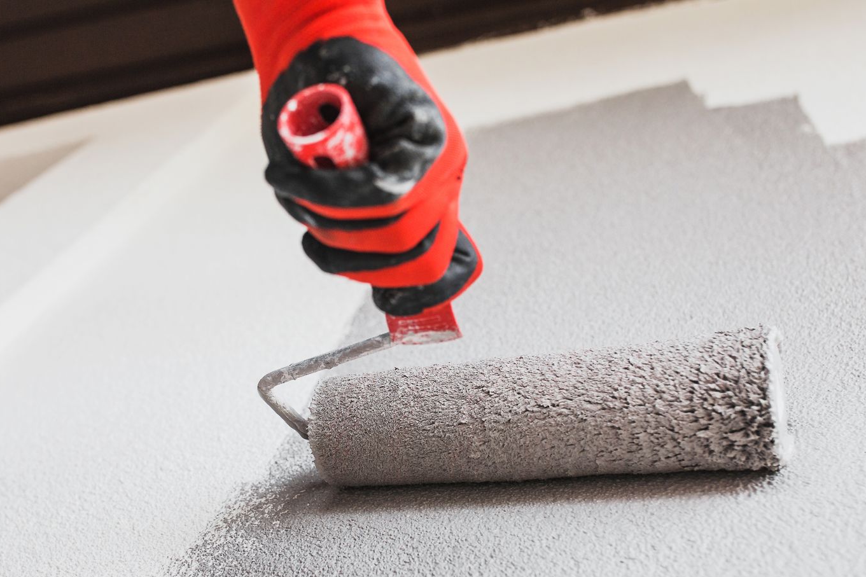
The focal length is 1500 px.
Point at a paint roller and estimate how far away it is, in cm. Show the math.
Position in the image: (544, 410)
Edge pixels: (280, 414), (782, 407)
Apparent span = sqrt((782 - 280)^2 + (414 - 407)^2) = 502 px
Physical span ≈ 24.7 cm
Depth = focal length * physical span / apparent span = 1500 * 24.7 / 502 = 73.8 cm
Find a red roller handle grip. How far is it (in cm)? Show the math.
Position in the image: (344, 149)
Edge pixels: (303, 90), (434, 340)
Apparent span = sqrt((434 - 303)^2 + (340 - 90)^2) = 282 px
Physical span ≈ 11.6 cm
Depth = focal length * physical span / apparent span = 1500 * 11.6 / 282 = 61.7 cm
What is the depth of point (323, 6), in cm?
65.1
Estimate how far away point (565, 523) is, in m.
0.724
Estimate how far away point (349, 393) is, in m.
0.787
